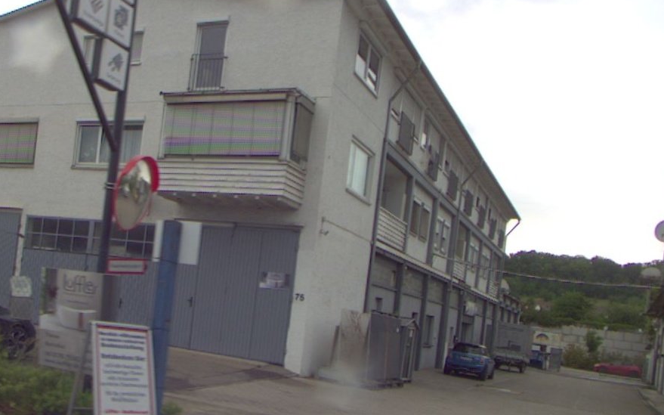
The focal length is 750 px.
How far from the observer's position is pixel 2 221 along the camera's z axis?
74.0 ft

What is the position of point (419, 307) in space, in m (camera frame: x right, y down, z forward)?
(3.48, 3.98, 31.70)

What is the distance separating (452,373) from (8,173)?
21191 mm

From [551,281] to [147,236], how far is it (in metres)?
17.2

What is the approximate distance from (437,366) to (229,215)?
1908cm

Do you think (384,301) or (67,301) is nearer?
(67,301)

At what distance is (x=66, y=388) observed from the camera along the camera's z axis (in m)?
7.53

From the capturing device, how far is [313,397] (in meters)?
15.3

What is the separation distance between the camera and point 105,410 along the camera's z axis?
613 cm

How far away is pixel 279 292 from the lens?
754 inches

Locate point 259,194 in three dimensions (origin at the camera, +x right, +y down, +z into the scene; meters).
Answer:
(-1.80, -0.31, 18.40)

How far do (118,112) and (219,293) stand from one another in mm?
12138

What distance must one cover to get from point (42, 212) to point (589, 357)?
67971mm

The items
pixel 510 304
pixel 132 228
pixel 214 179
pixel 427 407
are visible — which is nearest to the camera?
pixel 132 228

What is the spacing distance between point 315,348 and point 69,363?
42.1 ft

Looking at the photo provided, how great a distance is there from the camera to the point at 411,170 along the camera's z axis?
27841mm

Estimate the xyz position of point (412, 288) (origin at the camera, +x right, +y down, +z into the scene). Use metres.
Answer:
(3.02, 3.09, 30.30)

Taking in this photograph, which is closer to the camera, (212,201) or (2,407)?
(2,407)

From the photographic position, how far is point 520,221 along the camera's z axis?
54.0 meters

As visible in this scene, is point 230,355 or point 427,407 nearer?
point 427,407

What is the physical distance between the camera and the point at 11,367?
8118 mm

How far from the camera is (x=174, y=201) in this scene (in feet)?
66.1

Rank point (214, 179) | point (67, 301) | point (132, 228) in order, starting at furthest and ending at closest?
point (214, 179) → point (132, 228) → point (67, 301)
